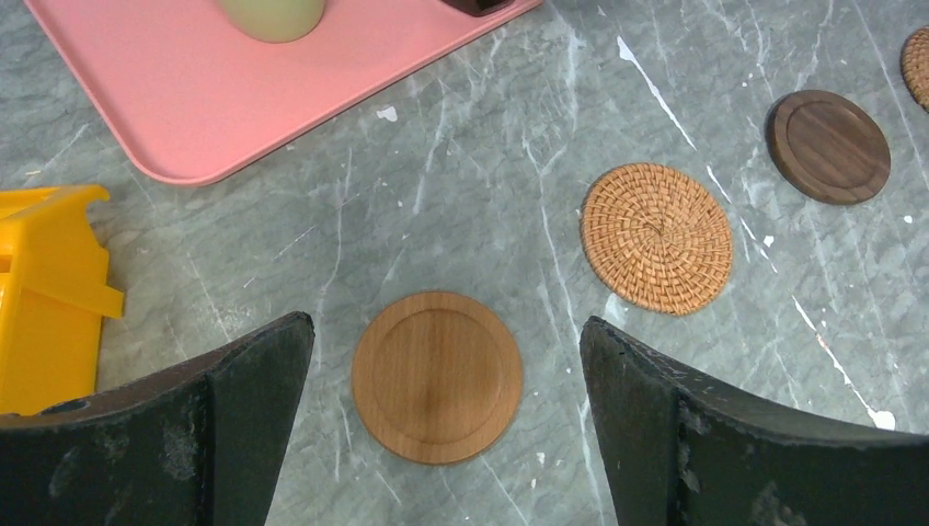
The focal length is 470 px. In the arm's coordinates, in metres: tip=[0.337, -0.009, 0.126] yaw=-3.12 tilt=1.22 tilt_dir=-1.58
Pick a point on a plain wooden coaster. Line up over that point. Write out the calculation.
Plain wooden coaster: at (436, 376)
Going straight down, the gripper lands at: (431, 365)
Gap right in the picture ≈ 0.002 m
Gap up in the picture ≈ -0.006 m
Picture right, in the arm's axes = (cos(yaw), sin(yaw)) = (cos(-3.12), sin(-3.12)) = (-1.000, -0.022)
Picture up, in the arm's axes = (-sin(yaw), cos(yaw)) = (0.022, -1.000)
Move = gap right * picture right + gap up * picture up = 0.002 * (-1.000, -0.022) + (-0.006) * (0.022, -1.000) = (-0.002, 0.006) m
New position = tip + move = (0.337, -0.009) + (-0.002, 0.006) = (0.335, -0.003) m
Distance to move = sqrt((-0.002)^2 + 0.006^2) = 0.006 m
Lined up before the move (within 0.02 m)? 0.006 < 0.02, so yes
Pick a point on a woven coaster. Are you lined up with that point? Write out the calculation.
Woven coaster: at (656, 238)
Going straight down, the gripper lands at: (431, 365)
Gap right in the picture ≈ 0.135 m
Gap up in the picture ≈ 0.080 m
Picture right, in the arm's axes = (cos(yaw), sin(yaw)) = (cos(-3.12), sin(-3.12)) = (-1.000, -0.022)
Picture up, in the arm's axes = (-sin(yaw), cos(yaw)) = (0.022, -1.000)
Move = gap right * picture right + gap up * picture up = 0.135 * (-1.000, -0.022) + 0.080 * (0.022, -1.000) = (-0.133, -0.083) m
New position = tip + move = (0.337, -0.009) + (-0.133, -0.083) = (0.204, -0.092) m
Distance to move = sqrt((-0.133)^2 + (-0.083)^2) = 0.157 m
Lined up (within 0.02 m)? 0.157 >= 0.02, so no
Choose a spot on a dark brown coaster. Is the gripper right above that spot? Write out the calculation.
Dark brown coaster: at (829, 147)
Going straight down, the gripper lands at: (431, 365)
Gap right in the picture ≈ 0.272 m
Gap up in the picture ≈ 0.156 m
Picture right, in the arm's axes = (cos(yaw), sin(yaw)) = (cos(-3.12), sin(-3.12)) = (-1.000, -0.022)
Picture up, in the arm's axes = (-sin(yaw), cos(yaw)) = (0.022, -1.000)
Move = gap right * picture right + gap up * picture up = 0.272 * (-1.000, -0.022) + 0.156 * (0.022, -1.000) = (-0.269, -0.162) m
New position = tip + move = (0.337, -0.009) + (-0.269, -0.162) = (0.068, -0.171) m
Distance to move = sqrt((-0.269)^2 + (-0.162)^2) = 0.314 m
Lined up (within 0.02 m)? 0.314 >= 0.02, so no
